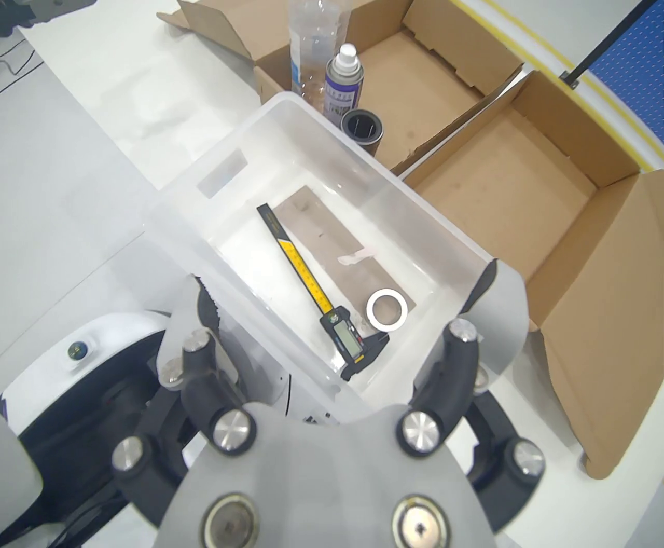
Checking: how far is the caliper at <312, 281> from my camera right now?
30.0 cm
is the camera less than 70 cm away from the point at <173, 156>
yes
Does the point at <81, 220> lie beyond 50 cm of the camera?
yes
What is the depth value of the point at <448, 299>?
31.6 cm
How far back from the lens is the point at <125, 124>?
33.8 cm
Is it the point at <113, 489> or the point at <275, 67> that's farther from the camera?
the point at <113, 489>
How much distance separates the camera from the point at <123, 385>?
67.1 cm
